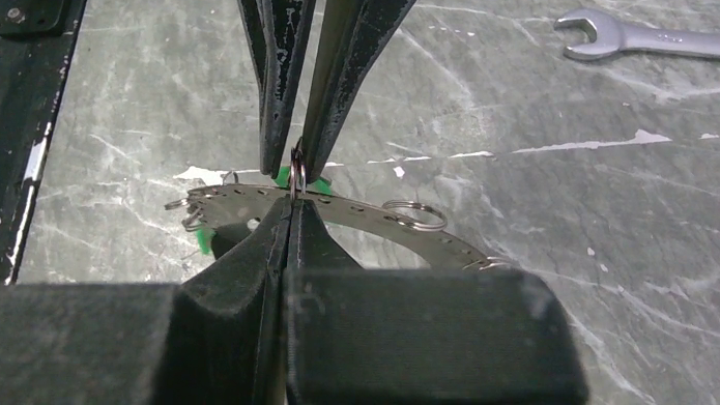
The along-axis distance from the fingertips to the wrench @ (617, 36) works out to 18.7 cm.
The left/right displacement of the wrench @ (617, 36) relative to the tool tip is 22.2 cm to the right.
